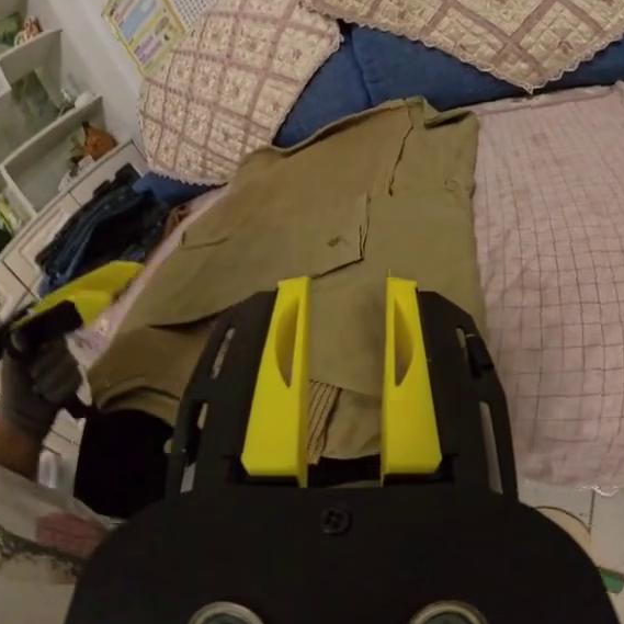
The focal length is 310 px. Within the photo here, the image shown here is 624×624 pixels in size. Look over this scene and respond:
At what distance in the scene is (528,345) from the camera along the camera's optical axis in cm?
27.9

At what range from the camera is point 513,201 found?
1.295ft

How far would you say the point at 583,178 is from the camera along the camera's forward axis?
0.341 meters

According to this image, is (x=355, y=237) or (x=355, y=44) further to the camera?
(x=355, y=44)

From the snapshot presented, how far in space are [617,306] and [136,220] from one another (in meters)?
1.493

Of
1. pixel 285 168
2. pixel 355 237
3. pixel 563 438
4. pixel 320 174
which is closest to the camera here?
pixel 563 438

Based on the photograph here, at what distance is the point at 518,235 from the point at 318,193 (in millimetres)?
477

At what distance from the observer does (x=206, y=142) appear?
118.5 cm

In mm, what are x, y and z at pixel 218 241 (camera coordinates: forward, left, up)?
(822, 261, 188)

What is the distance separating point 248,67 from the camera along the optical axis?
3.036 ft

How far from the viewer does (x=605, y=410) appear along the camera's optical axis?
8.25 inches

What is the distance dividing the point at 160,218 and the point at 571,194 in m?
1.466

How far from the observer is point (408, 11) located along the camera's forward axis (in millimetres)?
573

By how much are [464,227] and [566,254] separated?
15.0 cm

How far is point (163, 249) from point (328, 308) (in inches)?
38.19

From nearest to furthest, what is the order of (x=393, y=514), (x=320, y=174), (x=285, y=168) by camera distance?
1. (x=393, y=514)
2. (x=320, y=174)
3. (x=285, y=168)

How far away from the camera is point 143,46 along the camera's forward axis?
4.962 ft

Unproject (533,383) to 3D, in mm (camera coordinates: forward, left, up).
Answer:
(264, -228, -80)

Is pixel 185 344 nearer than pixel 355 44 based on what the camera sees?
Yes

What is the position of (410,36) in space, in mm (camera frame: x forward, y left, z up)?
(610, -249, 764)

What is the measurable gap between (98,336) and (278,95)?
120.7 cm

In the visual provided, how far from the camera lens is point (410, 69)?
0.683 meters
